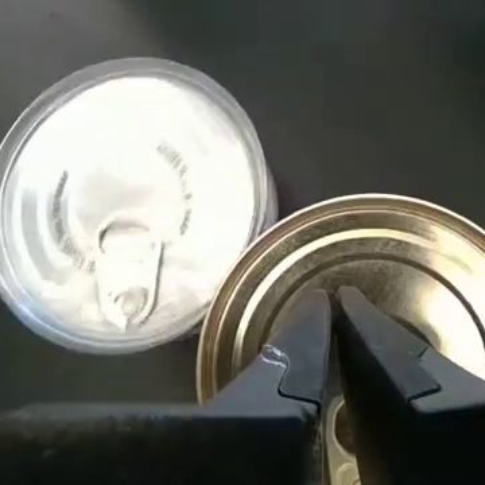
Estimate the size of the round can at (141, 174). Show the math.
True size ≈ 8.3 cm
Endpoints: (30, 326), (212, 79)
Size in the image = sqrt((212 - 30)^2 + (326 - 79)^2) = 307 px
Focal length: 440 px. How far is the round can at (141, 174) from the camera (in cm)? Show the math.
Depth = focal length * true size / size in the image = 440 * 8.3 / 307 = 11.9 cm
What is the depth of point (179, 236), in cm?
11.6
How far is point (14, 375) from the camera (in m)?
0.15
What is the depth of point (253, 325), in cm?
11.0
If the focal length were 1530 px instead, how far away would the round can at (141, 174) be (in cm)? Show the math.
Depth = focal length * true size / size in the image = 1530 * 8.3 / 307 = 41.4 cm
